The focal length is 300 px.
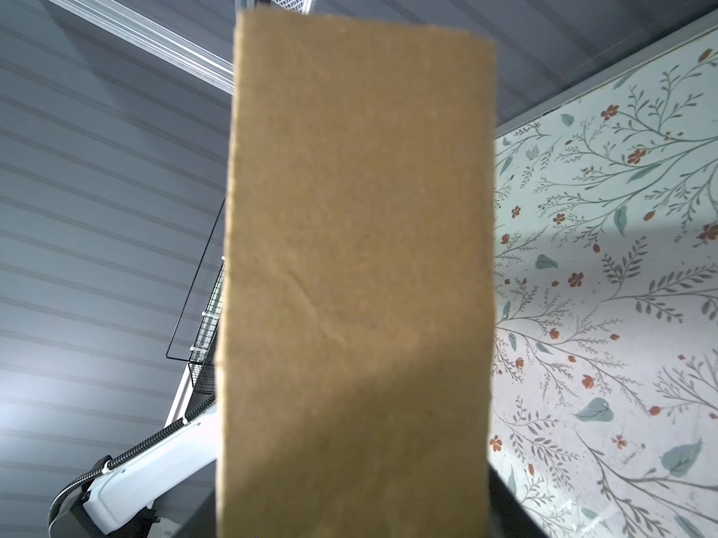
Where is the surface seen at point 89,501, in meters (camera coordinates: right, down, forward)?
(-0.313, 0.253, 0.358)

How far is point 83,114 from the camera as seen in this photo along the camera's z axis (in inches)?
23.95

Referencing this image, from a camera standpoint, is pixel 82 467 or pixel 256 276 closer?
pixel 256 276

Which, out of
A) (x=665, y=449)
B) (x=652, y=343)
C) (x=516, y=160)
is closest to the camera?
(x=665, y=449)

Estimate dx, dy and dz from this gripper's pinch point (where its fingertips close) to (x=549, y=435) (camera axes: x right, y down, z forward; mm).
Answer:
(195, 110, 215)

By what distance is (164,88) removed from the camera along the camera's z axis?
651 mm

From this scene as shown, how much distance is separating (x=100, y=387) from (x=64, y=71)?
60.3 centimetres

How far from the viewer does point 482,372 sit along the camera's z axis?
0.184ft

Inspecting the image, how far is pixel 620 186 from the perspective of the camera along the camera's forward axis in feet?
1.038

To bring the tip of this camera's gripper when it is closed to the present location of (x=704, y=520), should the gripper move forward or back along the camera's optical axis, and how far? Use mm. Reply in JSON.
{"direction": "forward", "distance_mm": 111}

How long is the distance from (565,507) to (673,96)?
1.266 ft

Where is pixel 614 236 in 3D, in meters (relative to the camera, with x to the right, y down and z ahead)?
(0.263, -0.031, 0.308)

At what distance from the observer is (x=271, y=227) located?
0.052 metres

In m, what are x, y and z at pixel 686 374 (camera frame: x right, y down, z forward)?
(0.252, 0.076, 0.233)

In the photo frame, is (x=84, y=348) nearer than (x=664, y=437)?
No

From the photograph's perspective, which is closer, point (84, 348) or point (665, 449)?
point (665, 449)

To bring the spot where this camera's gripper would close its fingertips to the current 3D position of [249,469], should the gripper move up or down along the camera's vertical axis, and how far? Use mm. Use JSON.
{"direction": "up", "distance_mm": 16}

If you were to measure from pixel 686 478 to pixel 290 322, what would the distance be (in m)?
0.325

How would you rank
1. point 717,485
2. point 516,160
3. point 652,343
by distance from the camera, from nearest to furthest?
point 717,485, point 652,343, point 516,160

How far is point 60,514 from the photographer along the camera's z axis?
1.124ft

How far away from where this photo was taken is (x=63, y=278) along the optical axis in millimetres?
608

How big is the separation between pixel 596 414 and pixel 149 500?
0.507 meters

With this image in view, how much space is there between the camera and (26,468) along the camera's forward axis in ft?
1.975

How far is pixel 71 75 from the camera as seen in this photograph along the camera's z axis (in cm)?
59.9

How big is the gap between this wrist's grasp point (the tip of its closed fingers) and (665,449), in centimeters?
28.3

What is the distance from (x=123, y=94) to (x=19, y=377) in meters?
0.564

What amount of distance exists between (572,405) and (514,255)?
0.623ft
